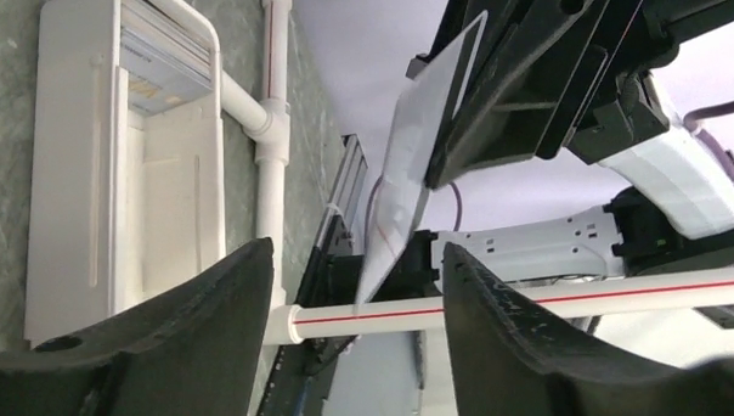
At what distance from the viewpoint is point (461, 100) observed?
0.17 metres

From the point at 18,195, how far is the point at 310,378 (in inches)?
15.03

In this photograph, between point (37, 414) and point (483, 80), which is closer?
point (37, 414)

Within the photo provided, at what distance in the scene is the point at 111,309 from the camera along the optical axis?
9.80 inches

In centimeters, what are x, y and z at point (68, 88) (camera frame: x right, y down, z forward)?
(-15.9, -6.4, 27.8)

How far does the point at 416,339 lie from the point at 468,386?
1058 millimetres

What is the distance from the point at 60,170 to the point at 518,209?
76.0cm

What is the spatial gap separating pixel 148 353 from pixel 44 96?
27.2 cm

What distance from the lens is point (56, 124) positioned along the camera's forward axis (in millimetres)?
278

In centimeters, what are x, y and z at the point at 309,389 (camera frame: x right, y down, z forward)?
(-6.2, 19.7, 57.8)

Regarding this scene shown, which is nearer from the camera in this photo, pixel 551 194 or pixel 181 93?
pixel 181 93

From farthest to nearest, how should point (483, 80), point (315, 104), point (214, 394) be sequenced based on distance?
1. point (315, 104)
2. point (483, 80)
3. point (214, 394)

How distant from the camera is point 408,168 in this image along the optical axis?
0.570ft

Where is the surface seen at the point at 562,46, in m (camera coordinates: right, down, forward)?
(0.076, -0.063, 0.201)

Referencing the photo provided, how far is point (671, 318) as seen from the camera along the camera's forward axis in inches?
34.65

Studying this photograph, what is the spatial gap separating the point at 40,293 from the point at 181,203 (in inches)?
4.03

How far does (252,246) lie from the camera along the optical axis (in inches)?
5.27

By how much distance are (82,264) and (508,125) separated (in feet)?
0.69

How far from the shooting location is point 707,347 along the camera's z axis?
32.95 inches

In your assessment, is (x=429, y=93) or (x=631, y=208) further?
(x=631, y=208)

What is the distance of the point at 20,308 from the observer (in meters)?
0.27

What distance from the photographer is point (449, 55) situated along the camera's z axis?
0.580 ft

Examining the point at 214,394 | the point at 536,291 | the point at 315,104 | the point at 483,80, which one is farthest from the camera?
the point at 315,104
